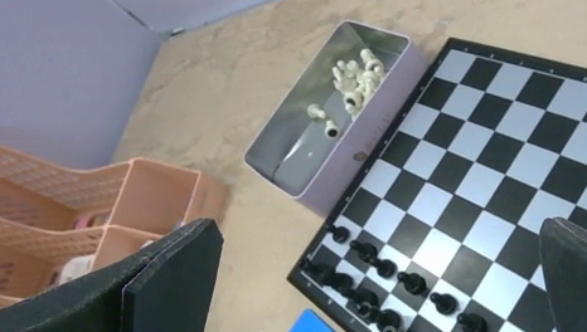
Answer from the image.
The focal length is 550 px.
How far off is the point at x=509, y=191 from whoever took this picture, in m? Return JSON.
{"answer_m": 0.399}
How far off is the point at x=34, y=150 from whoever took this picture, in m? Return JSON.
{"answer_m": 0.847}
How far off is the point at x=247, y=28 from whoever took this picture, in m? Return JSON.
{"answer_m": 0.823}
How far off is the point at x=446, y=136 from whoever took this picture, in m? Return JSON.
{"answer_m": 0.466}
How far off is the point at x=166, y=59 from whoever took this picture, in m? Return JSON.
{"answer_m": 0.945}
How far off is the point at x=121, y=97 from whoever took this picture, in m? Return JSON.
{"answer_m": 0.956}
